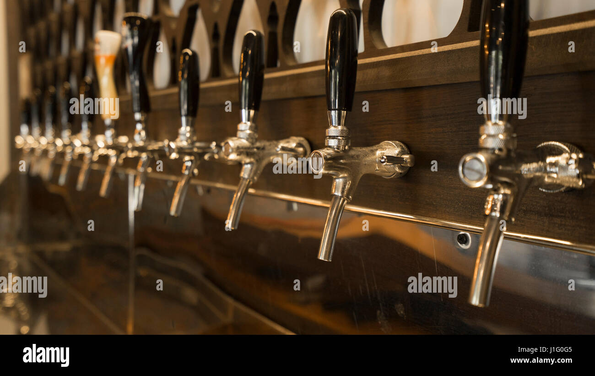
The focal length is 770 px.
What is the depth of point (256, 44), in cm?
74.1
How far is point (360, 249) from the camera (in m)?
0.78
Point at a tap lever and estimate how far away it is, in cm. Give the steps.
Location: (340, 75)
Edges: (338, 149), (344, 9)
Apparent span = sqrt((344 - 338)^2 + (149 - 9)^2) = 140 px
Physical span: about 11.6 cm
Depth = focal length * physical span / apparent span = 770 * 11.6 / 140 = 63.8 cm
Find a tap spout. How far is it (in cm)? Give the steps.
Location: (489, 247)
Edges: (477, 306), (502, 190)
Apparent span = sqrt((502 - 477)^2 + (306 - 190)^2) = 119 px
Physical span: about 8.1 cm
Depth = focal length * physical span / apparent span = 770 * 8.1 / 119 = 52.4 cm
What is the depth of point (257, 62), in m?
0.74
